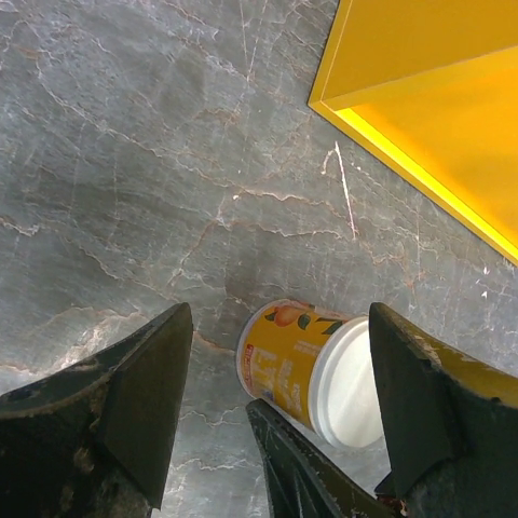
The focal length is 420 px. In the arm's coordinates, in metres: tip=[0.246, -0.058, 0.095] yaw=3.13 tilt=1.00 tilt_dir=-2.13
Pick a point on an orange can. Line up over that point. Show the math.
Orange can: pixel (303, 358)
Going straight down, the gripper lands at: (172, 286)
Error right in the picture ≈ 0.040 m
Error up in the picture ≈ -0.033 m
Picture right, in the arm's axes = (cos(yaw), sin(yaw)) = (cos(3.13), sin(3.13)) = (-1.000, 0.012)
Picture up, in the arm's axes = (-sin(yaw), cos(yaw)) = (-0.012, -1.000)
Move = error right × picture right + error up × picture up = 0.040 × (-1.000, 0.012) + (-0.033) × (-0.012, -1.000) = (-0.040, 0.033) m
Goal = tip + move = (0.246, -0.058) + (-0.040, 0.033) = (0.206, -0.025) m
Length of the move = √((-0.040)² + 0.033²) = 0.052 m
Lined up to begin with (within 0.02 m)? 0.052 ≥ 0.02, so no
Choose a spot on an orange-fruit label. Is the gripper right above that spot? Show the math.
Orange-fruit label: pixel (286, 339)
Going straight down, the gripper lands at: (172, 286)
Error right in the picture ≈ 0.044 m
Error up in the picture ≈ -0.027 m
Picture right, in the arm's axes = (cos(yaw), sin(yaw)) = (cos(3.13), sin(3.13)) = (-1.000, 0.012)
Picture up, in the arm's axes = (-sin(yaw), cos(yaw)) = (-0.012, -1.000)
Move = error right × picture right + error up × picture up = 0.044 × (-1.000, 0.012) + (-0.027) × (-0.012, -1.000) = (-0.044, 0.028) m
Goal = tip + move = (0.246, -0.058) + (-0.044, 0.028) = (0.202, -0.030) m
Length of the move = √((-0.044)² + 0.028²) = 0.052 m
Lined up (within 0.02 m)? 0.052 ≥ 0.02, so no
